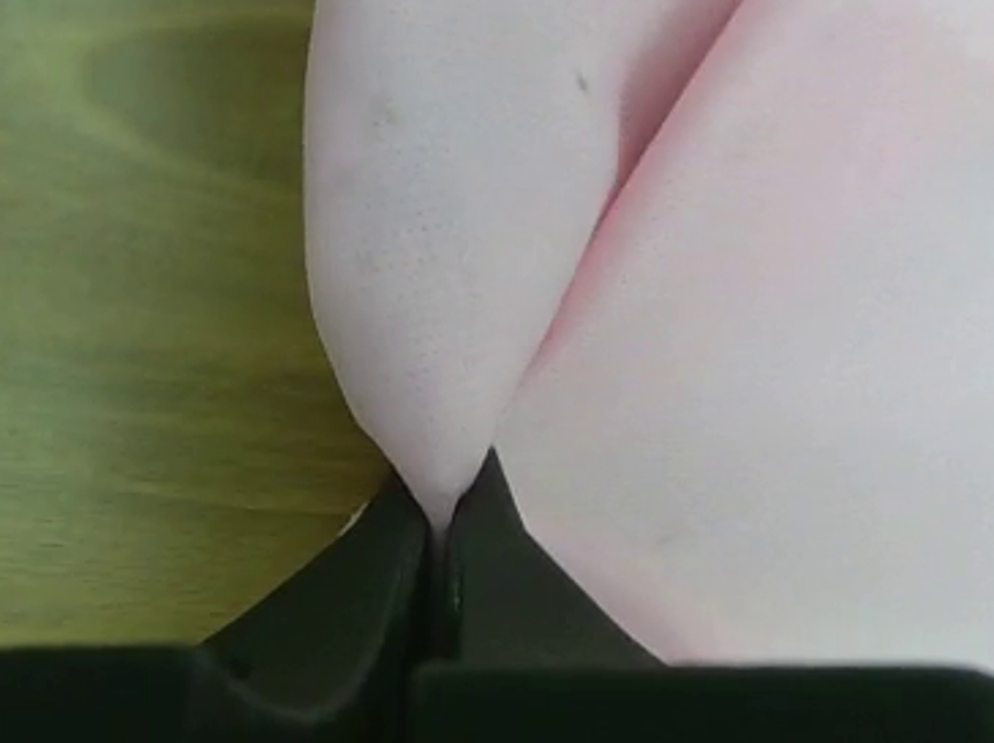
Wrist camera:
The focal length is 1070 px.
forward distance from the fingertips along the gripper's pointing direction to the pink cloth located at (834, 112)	63 mm
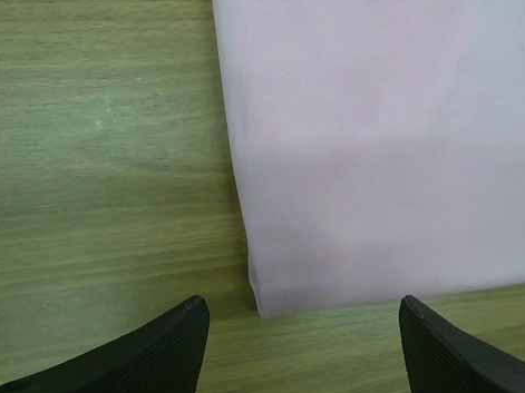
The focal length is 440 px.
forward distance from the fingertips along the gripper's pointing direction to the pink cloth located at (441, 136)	90 mm
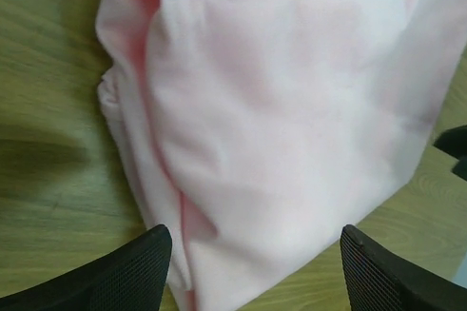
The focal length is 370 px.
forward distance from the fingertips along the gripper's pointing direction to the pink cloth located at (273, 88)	63 mm
